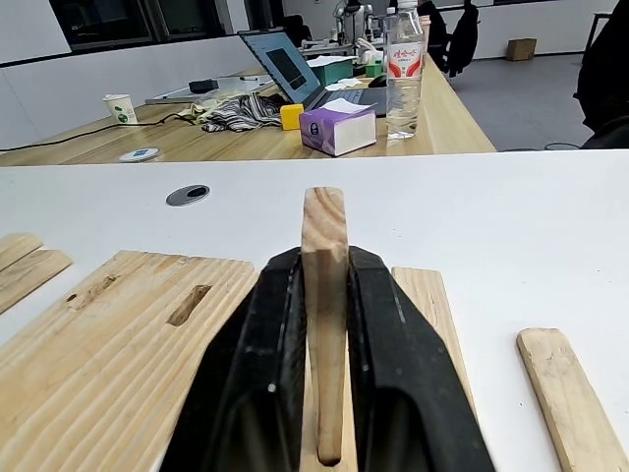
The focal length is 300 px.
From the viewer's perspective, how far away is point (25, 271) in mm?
279

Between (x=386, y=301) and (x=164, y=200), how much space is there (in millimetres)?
381

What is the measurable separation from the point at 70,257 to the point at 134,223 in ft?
0.221

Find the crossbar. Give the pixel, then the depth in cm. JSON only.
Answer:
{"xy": [325, 324], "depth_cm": 9.0}

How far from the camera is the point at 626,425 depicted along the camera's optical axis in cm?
13.6

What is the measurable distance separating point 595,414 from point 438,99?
2.429 feet

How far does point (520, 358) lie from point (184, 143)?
2.308 feet

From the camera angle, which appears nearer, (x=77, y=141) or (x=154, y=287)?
(x=154, y=287)

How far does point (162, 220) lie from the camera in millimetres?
336

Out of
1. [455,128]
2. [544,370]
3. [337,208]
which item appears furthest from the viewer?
[455,128]

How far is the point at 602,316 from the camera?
0.185 meters

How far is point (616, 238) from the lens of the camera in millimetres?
241

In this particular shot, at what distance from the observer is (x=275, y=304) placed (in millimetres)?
66

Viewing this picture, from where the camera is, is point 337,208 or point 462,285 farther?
point 462,285

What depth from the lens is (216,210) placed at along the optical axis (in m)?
0.343

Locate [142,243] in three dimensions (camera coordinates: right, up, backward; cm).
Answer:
(-18.0, 0.3, -30.3)

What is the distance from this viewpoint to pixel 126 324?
201mm

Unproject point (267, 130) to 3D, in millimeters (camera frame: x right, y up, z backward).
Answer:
(-117, 262, -671)
